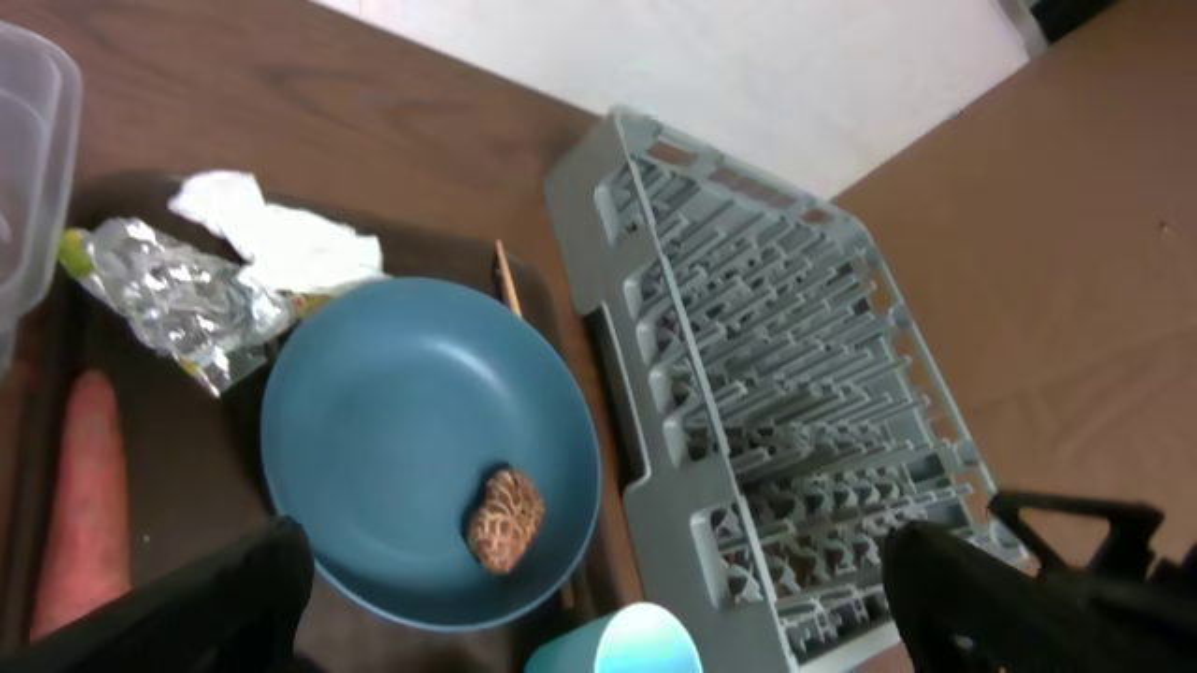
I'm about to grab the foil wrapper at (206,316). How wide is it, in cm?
5.3 centimeters
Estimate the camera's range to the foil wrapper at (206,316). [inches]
12.2 inches
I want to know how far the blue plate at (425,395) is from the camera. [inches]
15.3 inches
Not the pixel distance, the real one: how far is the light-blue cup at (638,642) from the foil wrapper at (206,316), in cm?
28.9 centimeters
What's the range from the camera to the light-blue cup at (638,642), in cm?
33.8 centimeters
